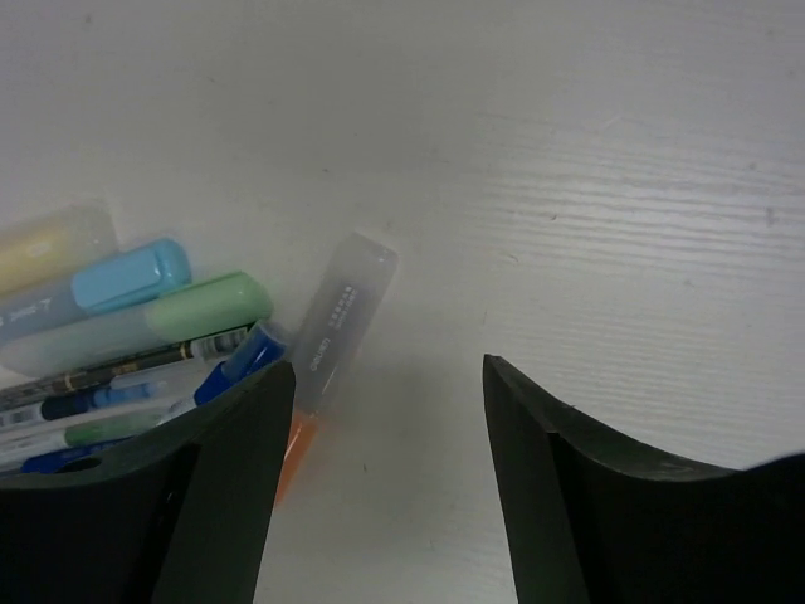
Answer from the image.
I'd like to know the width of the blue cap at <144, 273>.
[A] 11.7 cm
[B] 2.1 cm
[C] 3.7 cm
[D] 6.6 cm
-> [B]
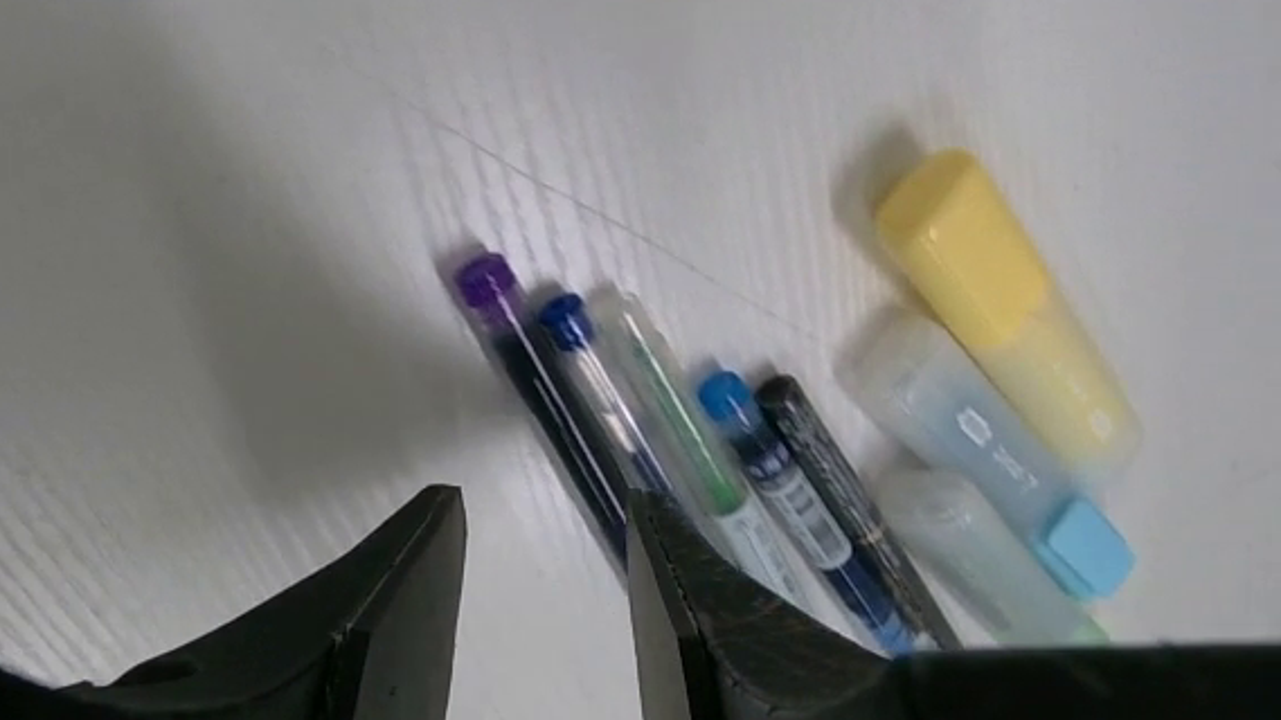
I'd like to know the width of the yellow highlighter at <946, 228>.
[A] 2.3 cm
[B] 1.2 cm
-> [A]
